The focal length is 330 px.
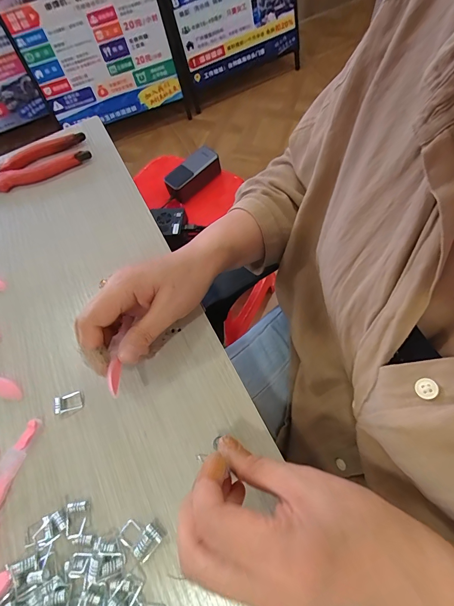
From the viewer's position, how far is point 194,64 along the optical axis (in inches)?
60.82

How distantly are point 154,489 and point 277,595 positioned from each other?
0.412 feet

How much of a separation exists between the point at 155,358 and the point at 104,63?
169.1 centimetres

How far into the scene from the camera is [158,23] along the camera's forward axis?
146.7 cm

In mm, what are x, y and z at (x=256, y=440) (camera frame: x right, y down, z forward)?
(22, 105, 248)

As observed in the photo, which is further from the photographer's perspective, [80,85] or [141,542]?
[80,85]

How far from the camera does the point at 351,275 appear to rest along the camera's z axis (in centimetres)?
23.3

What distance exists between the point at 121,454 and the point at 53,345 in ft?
0.408

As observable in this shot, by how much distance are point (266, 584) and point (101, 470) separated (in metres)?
0.159

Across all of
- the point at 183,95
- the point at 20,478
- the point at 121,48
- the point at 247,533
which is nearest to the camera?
the point at 247,533

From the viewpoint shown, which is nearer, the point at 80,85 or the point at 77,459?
the point at 77,459

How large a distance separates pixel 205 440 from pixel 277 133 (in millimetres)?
1603

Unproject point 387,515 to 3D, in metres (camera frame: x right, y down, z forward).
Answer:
(0.085, 0.113, 0.173)

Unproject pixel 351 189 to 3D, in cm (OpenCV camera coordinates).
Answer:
(9.1, -8.4, 24.0)

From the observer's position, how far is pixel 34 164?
0.402 metres

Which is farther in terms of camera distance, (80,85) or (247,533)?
(80,85)

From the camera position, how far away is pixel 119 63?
4.753 ft

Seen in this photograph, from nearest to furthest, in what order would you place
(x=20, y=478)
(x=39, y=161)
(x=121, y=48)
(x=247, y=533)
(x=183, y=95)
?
1. (x=247, y=533)
2. (x=20, y=478)
3. (x=39, y=161)
4. (x=121, y=48)
5. (x=183, y=95)

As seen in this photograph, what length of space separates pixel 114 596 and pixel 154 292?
205mm

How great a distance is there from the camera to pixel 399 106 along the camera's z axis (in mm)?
204

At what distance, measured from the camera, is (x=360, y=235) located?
22.9 cm

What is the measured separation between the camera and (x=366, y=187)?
0.223m

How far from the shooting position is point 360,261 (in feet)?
0.744
